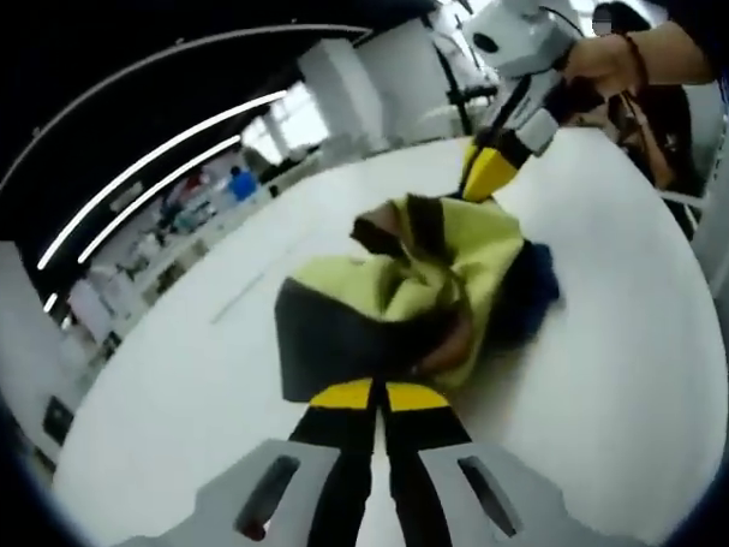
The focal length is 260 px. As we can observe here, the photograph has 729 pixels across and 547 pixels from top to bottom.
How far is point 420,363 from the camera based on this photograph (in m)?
0.110

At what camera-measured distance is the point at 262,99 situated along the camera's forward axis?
4417 mm

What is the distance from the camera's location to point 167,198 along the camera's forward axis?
4386mm

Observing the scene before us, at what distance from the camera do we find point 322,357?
0.124 meters

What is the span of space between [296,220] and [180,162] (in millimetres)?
6243

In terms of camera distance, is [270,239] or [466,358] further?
[270,239]

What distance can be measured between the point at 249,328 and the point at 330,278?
0.203 metres

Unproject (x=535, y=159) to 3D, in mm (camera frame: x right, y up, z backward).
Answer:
(291, 197, -335)

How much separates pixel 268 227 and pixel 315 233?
286 mm

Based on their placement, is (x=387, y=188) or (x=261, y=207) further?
(x=261, y=207)

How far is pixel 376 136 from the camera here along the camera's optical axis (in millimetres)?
3852

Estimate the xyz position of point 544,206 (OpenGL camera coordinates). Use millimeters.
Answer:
(201, 76, -227)

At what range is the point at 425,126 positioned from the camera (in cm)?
407.2

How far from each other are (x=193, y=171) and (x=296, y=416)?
258.39 inches

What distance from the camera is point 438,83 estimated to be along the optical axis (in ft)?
11.196

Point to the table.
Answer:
(162,386)

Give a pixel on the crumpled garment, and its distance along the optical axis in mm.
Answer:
[416,297], 117 mm

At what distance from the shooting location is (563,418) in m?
0.084

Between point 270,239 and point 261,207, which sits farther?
point 261,207
